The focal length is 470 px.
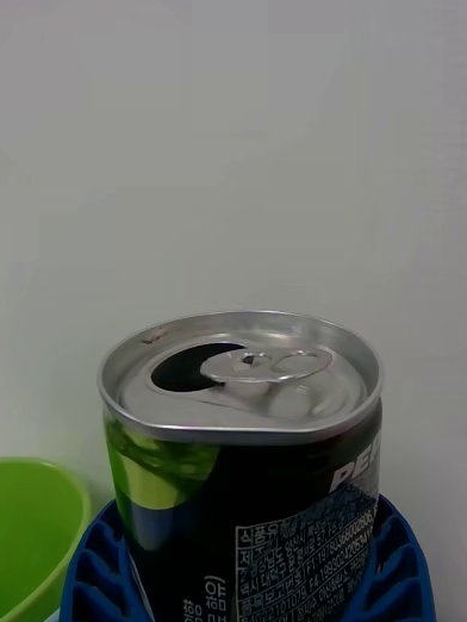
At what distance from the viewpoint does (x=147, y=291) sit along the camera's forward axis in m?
0.252

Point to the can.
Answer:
(242, 493)

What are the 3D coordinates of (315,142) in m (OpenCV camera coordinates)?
(0.034, -0.070, 0.199)

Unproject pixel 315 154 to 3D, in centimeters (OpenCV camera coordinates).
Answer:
(3.4, -6.6, 20.0)

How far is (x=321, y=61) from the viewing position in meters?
0.191

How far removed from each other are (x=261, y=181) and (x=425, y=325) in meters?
0.097

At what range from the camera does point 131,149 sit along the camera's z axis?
23.3 centimetres

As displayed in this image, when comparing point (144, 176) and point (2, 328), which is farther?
point (2, 328)

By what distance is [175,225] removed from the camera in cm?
23.4

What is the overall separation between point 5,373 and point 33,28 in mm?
223

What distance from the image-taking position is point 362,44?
184 mm

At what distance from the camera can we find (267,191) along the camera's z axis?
0.212 meters

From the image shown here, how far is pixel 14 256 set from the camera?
0.300m

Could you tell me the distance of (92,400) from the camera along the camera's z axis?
30.0 cm

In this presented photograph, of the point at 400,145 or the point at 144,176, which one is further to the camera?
the point at 144,176

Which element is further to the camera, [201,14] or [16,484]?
[16,484]

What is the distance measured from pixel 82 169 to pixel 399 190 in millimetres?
159

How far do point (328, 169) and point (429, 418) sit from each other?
124 millimetres
